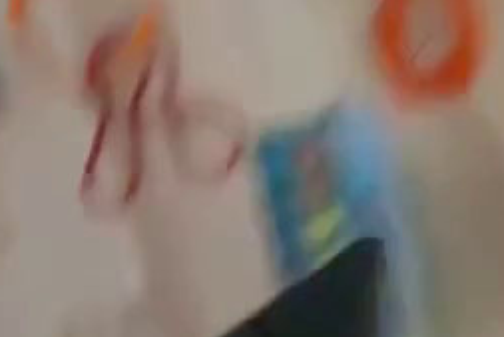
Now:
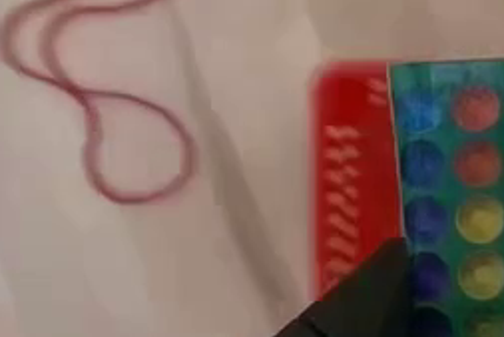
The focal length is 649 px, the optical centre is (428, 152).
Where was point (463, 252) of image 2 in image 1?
moved
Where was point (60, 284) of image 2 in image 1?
out of view
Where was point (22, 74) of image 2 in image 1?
out of view
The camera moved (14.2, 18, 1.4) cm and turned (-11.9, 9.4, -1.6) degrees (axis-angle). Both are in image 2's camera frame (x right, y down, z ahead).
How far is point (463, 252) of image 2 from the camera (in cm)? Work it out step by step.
Same point in image 1: it moved, so can't triangulate
Depth ≈ 9.3 cm
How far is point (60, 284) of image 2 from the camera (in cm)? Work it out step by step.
Same point in image 1: out of view, so can't triangulate
Depth ≈ 23.8 cm
